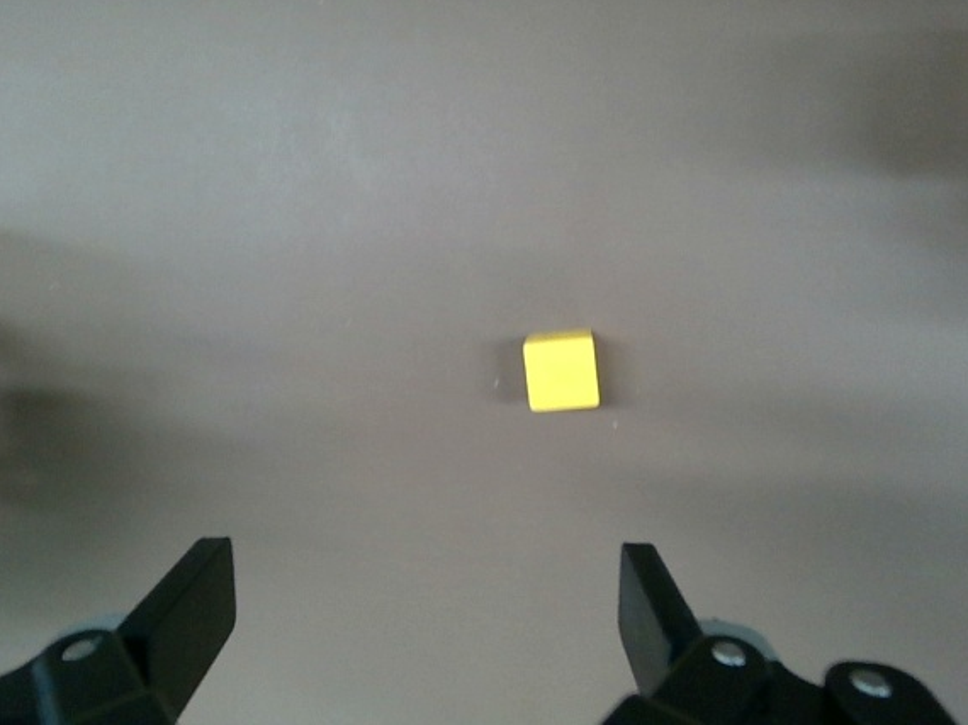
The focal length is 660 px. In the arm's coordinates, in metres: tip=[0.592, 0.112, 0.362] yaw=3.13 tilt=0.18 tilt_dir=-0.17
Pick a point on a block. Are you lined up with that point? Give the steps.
Block: pixel (562, 372)
Where the gripper would land: (534, 364)
Offset right in the picture ≈ 0.020 m
Offset up in the picture ≈ -0.005 m
Picture right, in the arm's axes = (cos(yaw), sin(yaw)) = (cos(3.13), sin(3.13)) = (-1.000, 0.012)
Picture up, in the arm's axes = (-sin(yaw), cos(yaw)) = (-0.012, -1.000)
Move = offset right * picture right + offset up * picture up = 0.020 * (-1.000, 0.012) + (-0.005) * (-0.012, -1.000) = (-0.020, 0.005) m
New position = tip + move = (0.592, 0.112) + (-0.020, 0.005) = (0.572, 0.117) m
Distance to move = sqrt((-0.020)^2 + 0.005^2) = 0.021 m
Lined up (within 0.02 m)? 0.021 >= 0.02, so no
